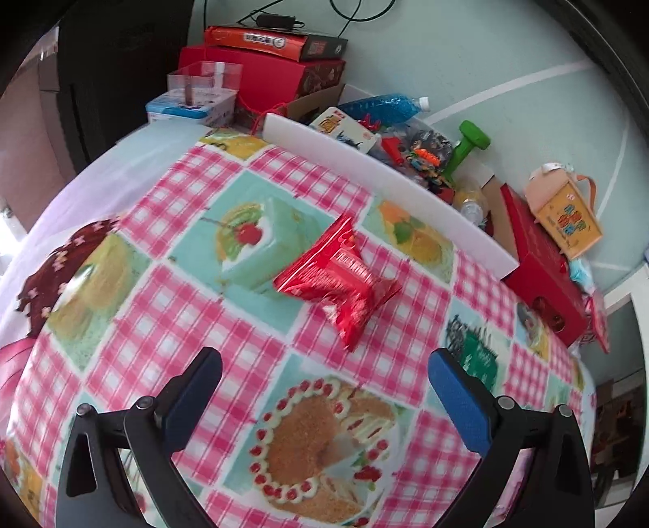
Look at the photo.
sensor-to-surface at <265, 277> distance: 7.7 in
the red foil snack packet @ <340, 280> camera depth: 6.3 in
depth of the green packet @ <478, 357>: 8.8 in
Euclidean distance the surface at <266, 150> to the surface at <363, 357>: 9.0 in
